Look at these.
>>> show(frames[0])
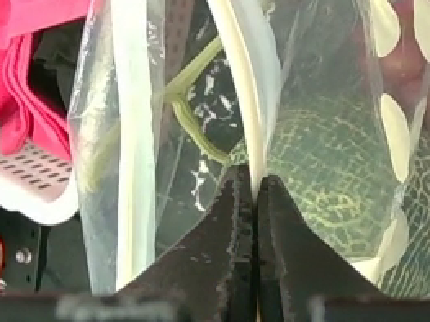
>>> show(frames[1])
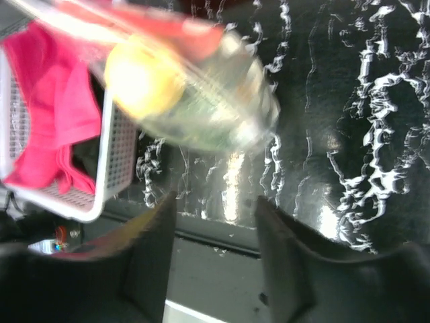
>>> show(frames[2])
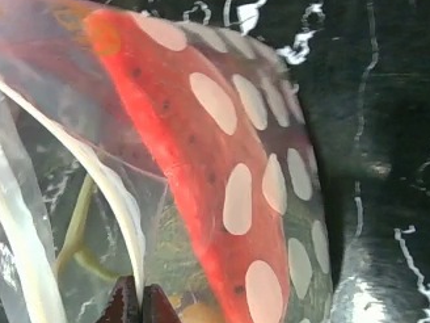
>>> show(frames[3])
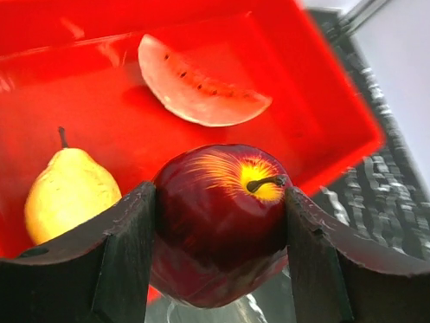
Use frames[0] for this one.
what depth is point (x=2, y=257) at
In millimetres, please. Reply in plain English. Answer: Approximately 612 mm.
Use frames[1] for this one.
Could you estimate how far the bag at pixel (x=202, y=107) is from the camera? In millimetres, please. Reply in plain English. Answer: Close to 224 mm.
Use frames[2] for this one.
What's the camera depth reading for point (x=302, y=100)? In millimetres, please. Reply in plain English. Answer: Depth: 361 mm.
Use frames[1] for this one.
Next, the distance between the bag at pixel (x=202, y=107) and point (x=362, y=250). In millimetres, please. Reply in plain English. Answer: Somewhere around 268 mm.
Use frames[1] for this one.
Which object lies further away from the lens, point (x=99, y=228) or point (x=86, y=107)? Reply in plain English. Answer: Point (x=99, y=228) is further away.
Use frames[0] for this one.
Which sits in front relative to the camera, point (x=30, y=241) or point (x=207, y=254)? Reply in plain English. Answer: Point (x=207, y=254).
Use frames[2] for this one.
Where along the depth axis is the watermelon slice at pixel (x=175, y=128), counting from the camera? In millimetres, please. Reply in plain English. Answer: 178 mm from the camera.
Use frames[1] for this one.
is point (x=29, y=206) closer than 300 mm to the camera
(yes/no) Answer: No
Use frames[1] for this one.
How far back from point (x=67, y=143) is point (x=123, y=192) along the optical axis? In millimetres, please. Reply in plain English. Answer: It's 120 mm deeper.
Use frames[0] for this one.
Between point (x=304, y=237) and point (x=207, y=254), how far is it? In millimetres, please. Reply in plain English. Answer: roughly 16 mm
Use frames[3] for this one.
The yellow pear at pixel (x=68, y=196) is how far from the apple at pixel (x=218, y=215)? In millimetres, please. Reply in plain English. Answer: That's roughly 162 mm.
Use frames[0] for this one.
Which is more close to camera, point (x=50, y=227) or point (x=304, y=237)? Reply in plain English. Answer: Point (x=304, y=237) is closer to the camera.
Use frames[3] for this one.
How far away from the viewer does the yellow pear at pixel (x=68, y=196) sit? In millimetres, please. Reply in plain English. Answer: 249 mm from the camera.
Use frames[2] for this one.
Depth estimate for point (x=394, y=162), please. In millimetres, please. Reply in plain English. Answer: Point (x=394, y=162) sits about 344 mm away.
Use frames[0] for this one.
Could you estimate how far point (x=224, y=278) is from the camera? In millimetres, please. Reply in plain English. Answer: That's 85 mm.
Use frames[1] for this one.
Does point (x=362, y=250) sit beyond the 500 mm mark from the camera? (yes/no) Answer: No
